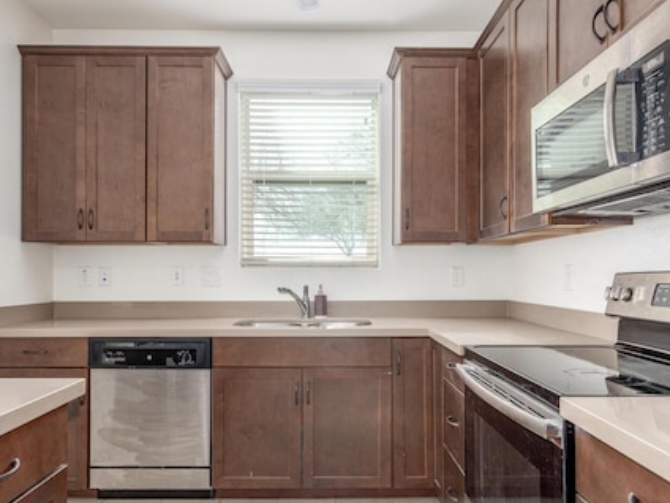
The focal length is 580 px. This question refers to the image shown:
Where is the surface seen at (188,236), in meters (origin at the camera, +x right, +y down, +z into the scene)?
(-0.78, -0.08, 3.09)

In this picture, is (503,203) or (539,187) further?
(503,203)

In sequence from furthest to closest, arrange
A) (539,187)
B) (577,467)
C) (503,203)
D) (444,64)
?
1. (444,64)
2. (503,203)
3. (539,187)
4. (577,467)

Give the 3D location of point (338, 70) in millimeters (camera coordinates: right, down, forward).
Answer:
(23, -1078, 3487)

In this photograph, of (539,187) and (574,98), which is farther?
(539,187)

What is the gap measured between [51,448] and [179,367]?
5.06 ft

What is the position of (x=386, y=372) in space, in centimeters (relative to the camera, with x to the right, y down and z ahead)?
(25, 60, 281)

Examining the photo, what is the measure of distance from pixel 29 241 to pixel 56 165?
43 cm

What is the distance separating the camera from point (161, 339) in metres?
2.79

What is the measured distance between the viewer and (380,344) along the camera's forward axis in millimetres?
2816

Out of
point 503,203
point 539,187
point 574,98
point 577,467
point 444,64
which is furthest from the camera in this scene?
point 444,64

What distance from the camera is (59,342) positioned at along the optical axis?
2769 millimetres

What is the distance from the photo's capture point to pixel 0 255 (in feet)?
9.41

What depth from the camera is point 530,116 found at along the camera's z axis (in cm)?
222

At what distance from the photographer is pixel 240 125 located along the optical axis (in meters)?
3.44

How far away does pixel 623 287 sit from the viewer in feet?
6.17

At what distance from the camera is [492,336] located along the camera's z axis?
2.42m

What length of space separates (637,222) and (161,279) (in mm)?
2486

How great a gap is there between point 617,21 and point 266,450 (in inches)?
89.1

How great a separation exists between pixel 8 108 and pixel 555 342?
113 inches

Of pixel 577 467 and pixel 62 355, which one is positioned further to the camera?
pixel 62 355

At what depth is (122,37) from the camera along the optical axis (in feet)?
11.5

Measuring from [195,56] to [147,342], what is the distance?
5.00ft
